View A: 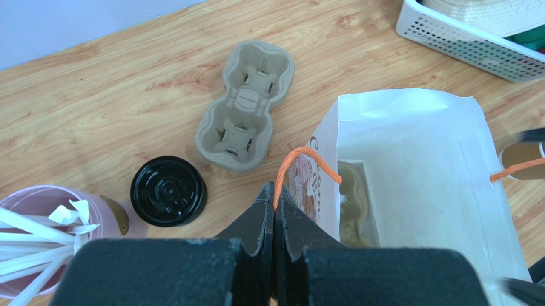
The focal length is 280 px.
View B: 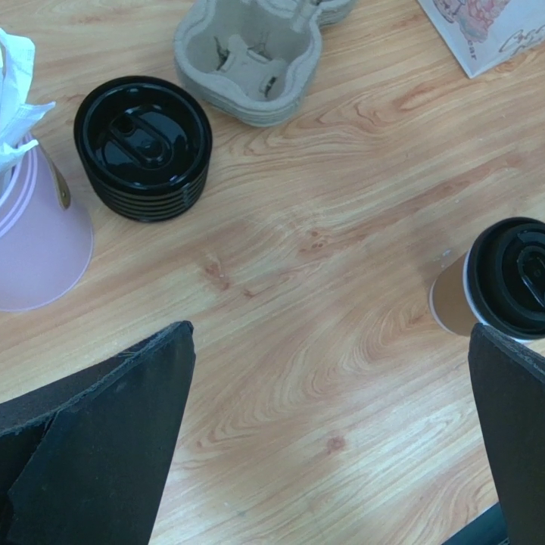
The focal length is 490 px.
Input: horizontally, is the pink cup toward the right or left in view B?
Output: left
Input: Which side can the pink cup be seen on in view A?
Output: left
